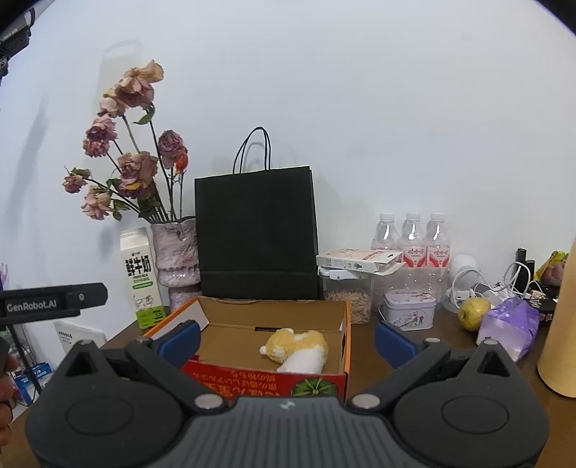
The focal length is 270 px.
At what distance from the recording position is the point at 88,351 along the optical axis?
0.066 m

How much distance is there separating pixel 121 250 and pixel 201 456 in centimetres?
59.2

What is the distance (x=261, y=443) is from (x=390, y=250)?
52.8 cm

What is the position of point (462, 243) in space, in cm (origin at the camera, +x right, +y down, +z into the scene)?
(42.6, -3.9, 55.9)

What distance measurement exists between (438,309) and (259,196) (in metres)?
0.479

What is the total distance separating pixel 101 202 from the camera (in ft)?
1.460

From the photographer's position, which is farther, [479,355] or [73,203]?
[73,203]

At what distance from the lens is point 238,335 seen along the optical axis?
1.737 ft

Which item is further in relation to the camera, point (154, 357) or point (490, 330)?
point (490, 330)

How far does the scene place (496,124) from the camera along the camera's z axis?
1.521 ft

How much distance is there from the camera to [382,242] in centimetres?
57.1

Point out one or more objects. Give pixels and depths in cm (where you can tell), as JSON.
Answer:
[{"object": "purple packet", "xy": [509, 326], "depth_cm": 32.8}, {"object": "milk carton", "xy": [140, 277], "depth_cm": 53.7}, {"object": "pear", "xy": [473, 312], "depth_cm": 42.0}, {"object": "brown table", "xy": [435, 331]}, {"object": "jar", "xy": [349, 296], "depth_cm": 52.7}, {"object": "tin", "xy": [409, 310], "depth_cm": 48.0}]

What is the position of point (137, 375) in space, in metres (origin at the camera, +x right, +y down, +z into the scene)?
(-0.050, 0.039, 0.072)

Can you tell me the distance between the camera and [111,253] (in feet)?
2.367

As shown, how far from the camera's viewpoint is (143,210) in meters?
0.537

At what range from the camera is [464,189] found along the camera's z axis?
1.731 feet

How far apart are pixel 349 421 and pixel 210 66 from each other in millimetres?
761

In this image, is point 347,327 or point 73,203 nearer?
point 347,327
